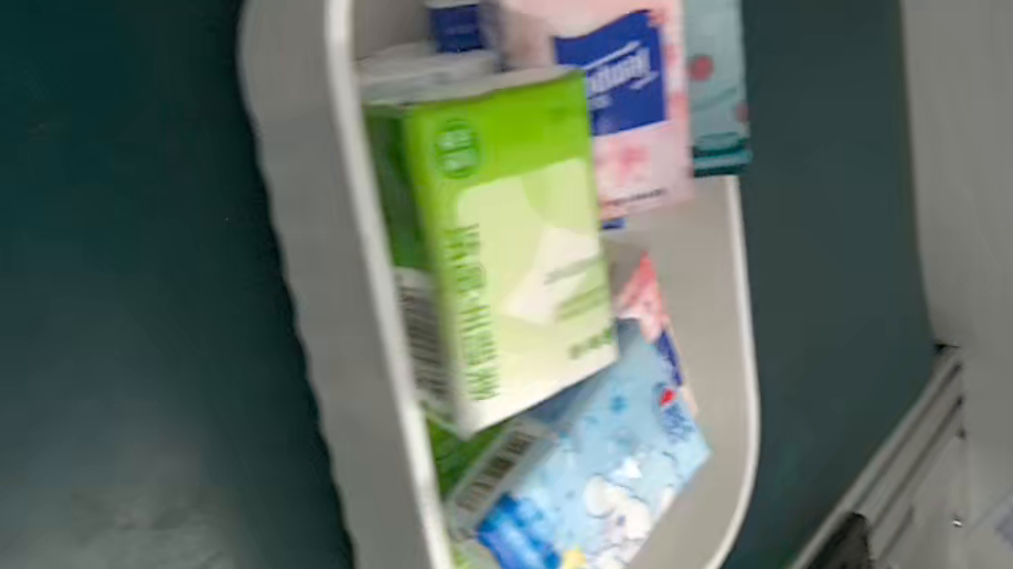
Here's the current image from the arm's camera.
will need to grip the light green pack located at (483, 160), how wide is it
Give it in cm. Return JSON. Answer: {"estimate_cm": 5.1}
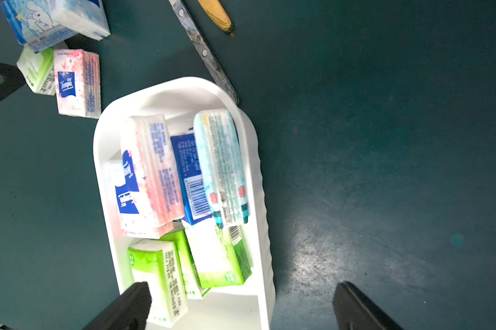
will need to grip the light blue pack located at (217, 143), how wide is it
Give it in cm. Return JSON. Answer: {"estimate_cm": 2.8}
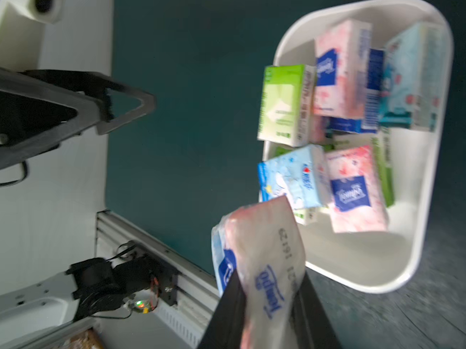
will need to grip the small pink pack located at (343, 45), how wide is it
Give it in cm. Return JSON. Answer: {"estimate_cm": 4.4}
